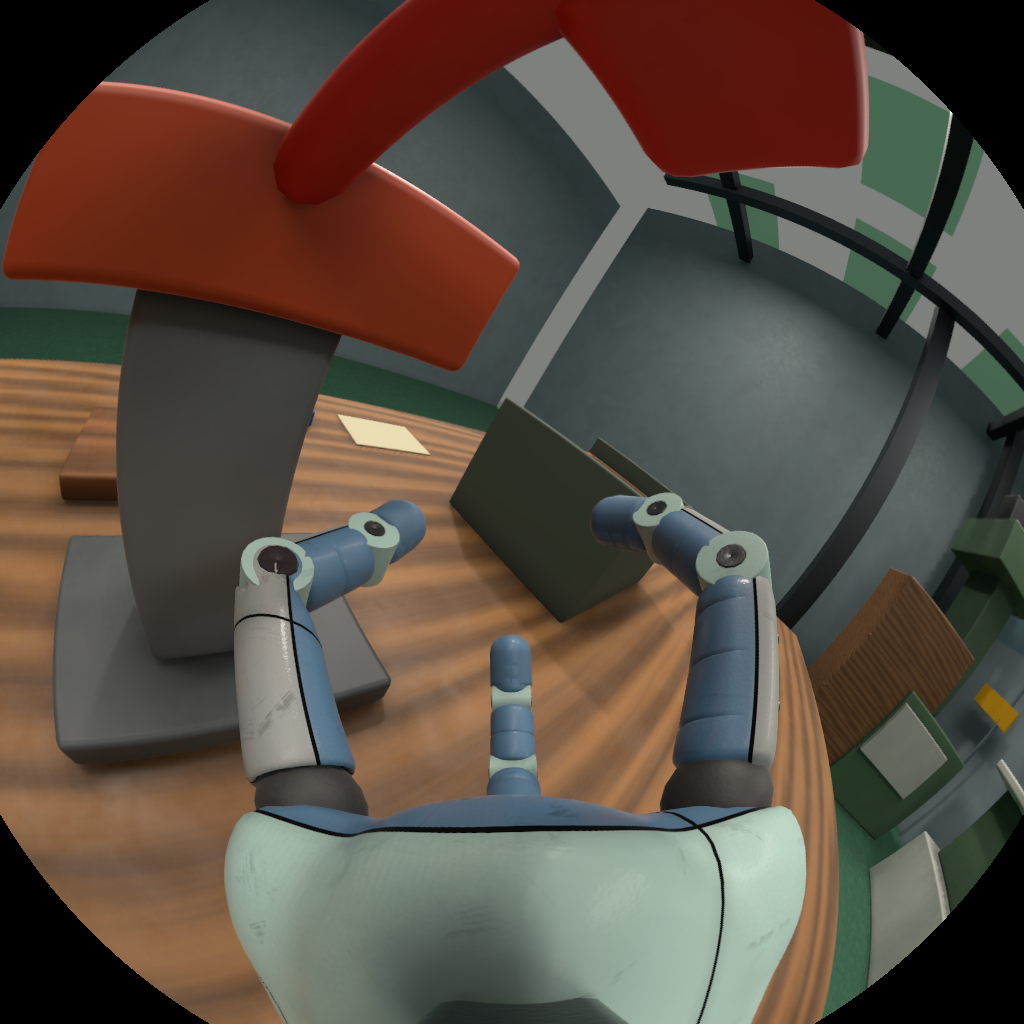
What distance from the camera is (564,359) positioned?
6.13 meters

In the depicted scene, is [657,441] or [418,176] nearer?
[418,176]

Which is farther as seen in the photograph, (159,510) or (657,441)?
(657,441)

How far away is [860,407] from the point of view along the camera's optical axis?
3151mm

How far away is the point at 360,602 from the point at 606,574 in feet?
0.78

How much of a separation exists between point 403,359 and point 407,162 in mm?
3118

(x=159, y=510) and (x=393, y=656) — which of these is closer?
(x=159, y=510)

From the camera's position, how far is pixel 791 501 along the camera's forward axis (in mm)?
3900

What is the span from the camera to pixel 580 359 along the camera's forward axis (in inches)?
233.42

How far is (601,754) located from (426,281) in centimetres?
31.8

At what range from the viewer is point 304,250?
0.06 m

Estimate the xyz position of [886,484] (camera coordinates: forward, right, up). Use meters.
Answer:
(2.150, 3.716, 0.273)

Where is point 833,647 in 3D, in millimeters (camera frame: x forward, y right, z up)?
(1926, 2608, -1099)

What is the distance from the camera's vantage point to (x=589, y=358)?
5821 mm

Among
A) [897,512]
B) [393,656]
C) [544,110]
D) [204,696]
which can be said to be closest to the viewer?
[204,696]

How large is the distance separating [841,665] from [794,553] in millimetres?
2750

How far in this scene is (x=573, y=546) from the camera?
0.36 meters

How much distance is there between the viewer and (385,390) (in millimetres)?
4071

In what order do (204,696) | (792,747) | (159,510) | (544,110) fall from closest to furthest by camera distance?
(159,510)
(204,696)
(792,747)
(544,110)

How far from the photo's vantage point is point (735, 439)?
4397 millimetres

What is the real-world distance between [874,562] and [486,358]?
7.23m

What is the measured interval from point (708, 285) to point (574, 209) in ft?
9.33

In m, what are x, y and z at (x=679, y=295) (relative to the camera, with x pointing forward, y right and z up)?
(4.750, 2.783, 3.597)
